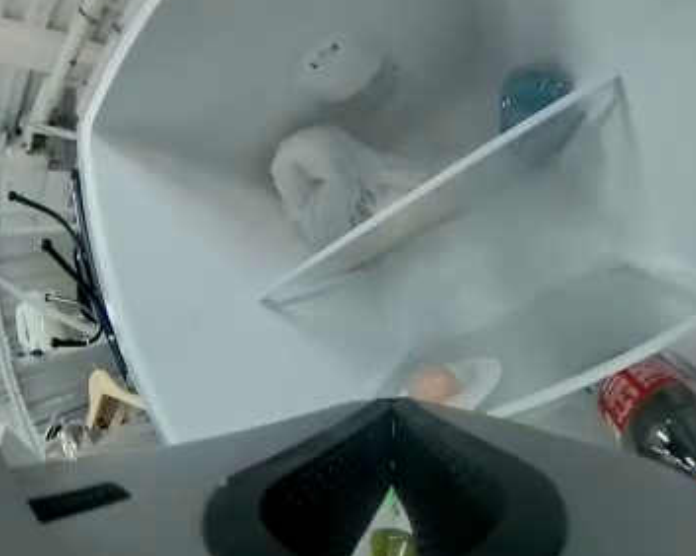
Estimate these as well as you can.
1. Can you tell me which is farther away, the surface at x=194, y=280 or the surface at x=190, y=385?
The surface at x=194, y=280
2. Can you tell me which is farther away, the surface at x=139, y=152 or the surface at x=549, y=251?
The surface at x=549, y=251
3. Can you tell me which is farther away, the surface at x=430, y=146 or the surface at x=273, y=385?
The surface at x=430, y=146
